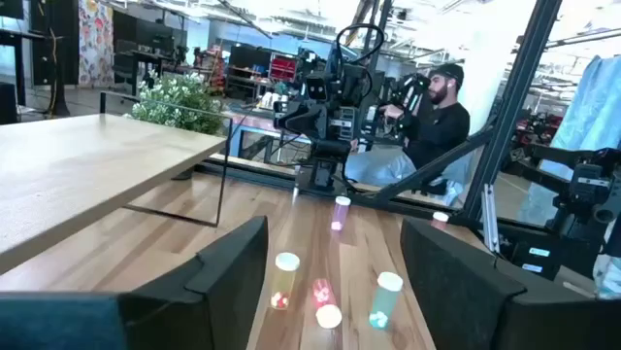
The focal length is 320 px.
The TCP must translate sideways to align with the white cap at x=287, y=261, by 3.9 centimeters to the left.
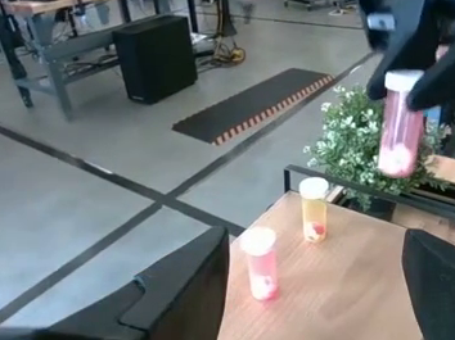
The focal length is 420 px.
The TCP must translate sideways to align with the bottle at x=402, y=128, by 5.5 centimeters to the right.
